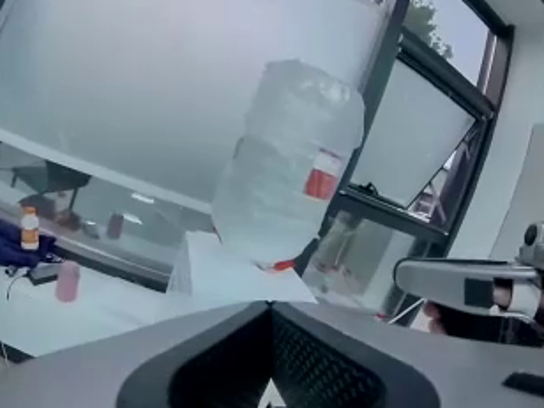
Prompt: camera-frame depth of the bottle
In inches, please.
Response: 20.2 in

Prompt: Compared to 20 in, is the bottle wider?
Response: Nope

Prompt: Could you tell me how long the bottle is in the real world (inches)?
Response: 16.8 in

